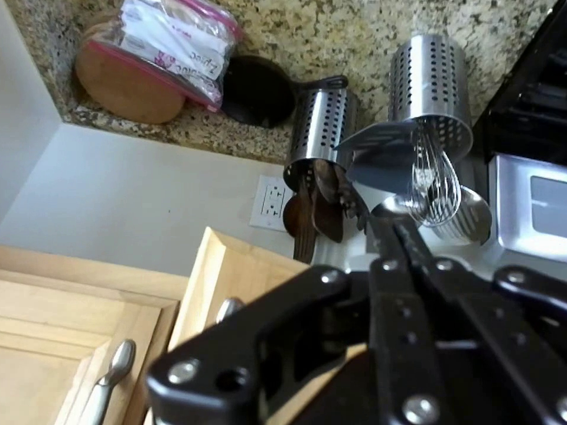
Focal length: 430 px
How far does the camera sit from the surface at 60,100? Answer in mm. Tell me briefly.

Seen from the camera, the surface at 60,100 lies at a depth of 800 millimetres.

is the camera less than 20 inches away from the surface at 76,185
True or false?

false

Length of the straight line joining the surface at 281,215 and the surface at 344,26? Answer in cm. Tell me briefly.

A string stretched from the surface at 281,215 to the surface at 344,26 would measure 32.9 centimetres.

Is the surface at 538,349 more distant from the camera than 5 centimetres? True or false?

true

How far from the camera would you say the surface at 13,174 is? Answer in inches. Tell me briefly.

Looking through the camera, the surface at 13,174 is about 29.1 inches away.

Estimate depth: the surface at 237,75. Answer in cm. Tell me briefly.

The surface at 237,75 has a depth from the camera of 77.2 centimetres.

